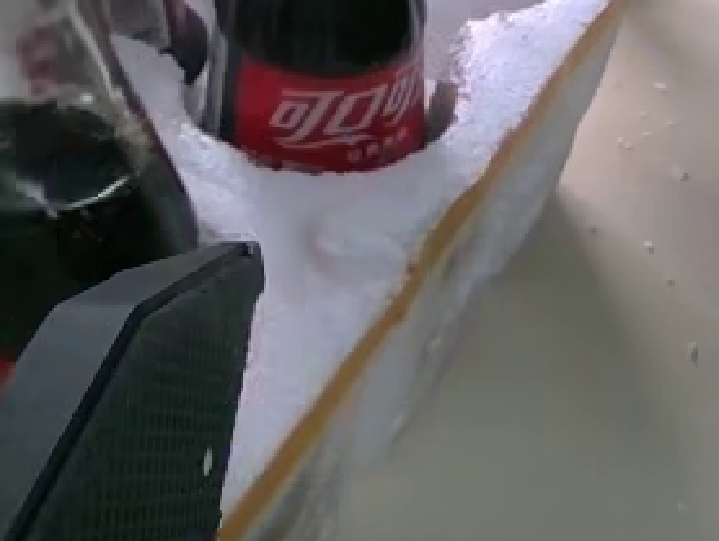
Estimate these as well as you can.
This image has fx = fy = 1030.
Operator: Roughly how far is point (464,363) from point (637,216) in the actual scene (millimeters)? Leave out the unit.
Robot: 95
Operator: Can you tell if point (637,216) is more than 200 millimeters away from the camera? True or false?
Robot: True.
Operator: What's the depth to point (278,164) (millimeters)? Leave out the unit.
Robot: 233
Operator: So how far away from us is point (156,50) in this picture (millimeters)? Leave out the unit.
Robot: 252
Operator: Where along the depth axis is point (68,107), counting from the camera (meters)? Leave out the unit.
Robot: 0.155
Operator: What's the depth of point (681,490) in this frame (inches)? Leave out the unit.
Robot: 11.0
